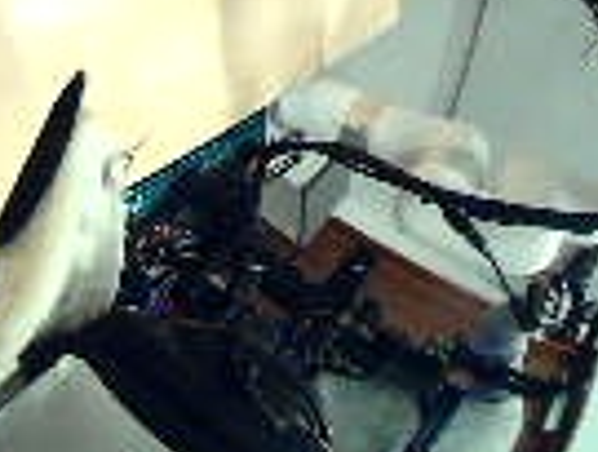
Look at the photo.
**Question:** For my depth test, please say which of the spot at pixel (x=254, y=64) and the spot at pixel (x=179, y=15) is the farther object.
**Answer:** The spot at pixel (x=254, y=64).

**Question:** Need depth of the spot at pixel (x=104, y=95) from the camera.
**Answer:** 226 millimeters.

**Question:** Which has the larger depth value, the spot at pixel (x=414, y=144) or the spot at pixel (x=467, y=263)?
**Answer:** The spot at pixel (x=467, y=263).

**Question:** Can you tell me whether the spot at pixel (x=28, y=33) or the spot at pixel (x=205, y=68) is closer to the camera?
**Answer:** The spot at pixel (x=28, y=33).

